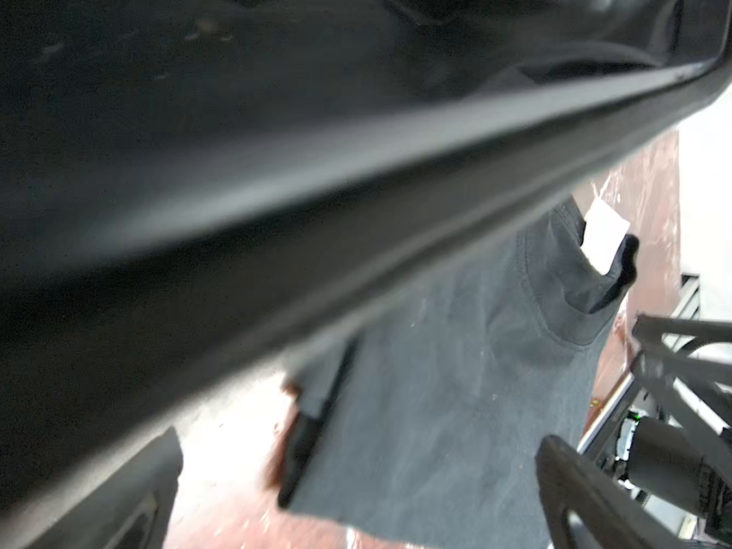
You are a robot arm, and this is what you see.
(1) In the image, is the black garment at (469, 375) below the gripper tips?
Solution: No.
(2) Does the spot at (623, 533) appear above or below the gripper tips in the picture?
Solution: The spot at (623, 533) appears below the gripper tips in the picture.
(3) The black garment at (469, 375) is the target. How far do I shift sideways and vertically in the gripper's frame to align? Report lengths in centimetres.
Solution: It's 5.8 cm right and 4.8 cm down.
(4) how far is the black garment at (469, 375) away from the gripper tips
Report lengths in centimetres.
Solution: 10.7 cm away.
